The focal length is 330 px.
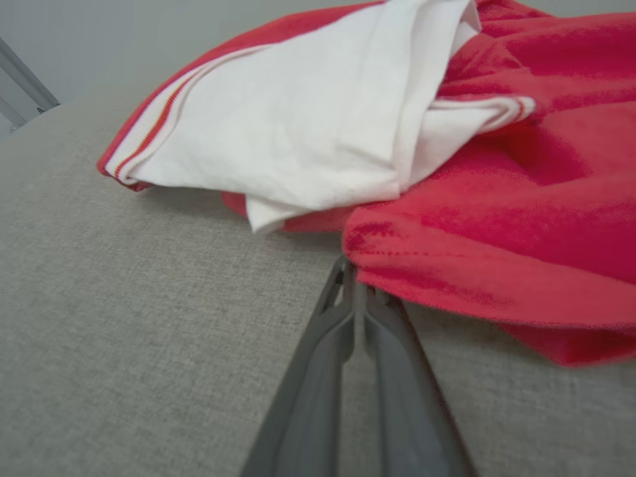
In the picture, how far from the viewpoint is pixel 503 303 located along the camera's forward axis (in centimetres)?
7.5

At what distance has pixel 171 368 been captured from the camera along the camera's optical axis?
12.1cm

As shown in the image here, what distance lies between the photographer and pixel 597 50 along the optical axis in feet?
0.426

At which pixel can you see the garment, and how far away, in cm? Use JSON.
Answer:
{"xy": [584, 199], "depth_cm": 7.5}

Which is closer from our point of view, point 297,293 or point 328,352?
point 328,352

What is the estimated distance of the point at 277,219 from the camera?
0.364 feet

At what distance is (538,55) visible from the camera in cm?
13.7

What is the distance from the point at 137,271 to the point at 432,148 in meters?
0.140

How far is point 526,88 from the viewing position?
9.4 cm

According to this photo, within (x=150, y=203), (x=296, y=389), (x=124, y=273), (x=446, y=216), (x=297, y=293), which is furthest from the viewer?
(x=150, y=203)

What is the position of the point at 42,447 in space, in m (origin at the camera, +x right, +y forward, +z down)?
(-0.099, 0.120, 0.075)

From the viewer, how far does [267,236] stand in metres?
0.144

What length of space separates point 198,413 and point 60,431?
57 mm

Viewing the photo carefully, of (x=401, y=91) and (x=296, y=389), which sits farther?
(x=401, y=91)

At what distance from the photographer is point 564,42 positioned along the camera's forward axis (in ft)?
0.433

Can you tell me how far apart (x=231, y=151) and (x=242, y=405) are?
0.086 meters

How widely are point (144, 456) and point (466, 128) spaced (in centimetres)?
13.8

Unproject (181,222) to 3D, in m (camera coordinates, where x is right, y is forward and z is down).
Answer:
(-0.068, 0.169, -0.008)
